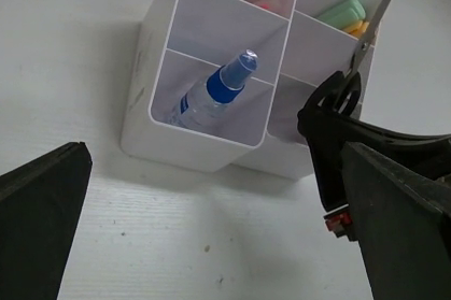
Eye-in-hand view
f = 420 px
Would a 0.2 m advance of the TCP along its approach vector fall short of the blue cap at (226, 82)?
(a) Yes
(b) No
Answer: b
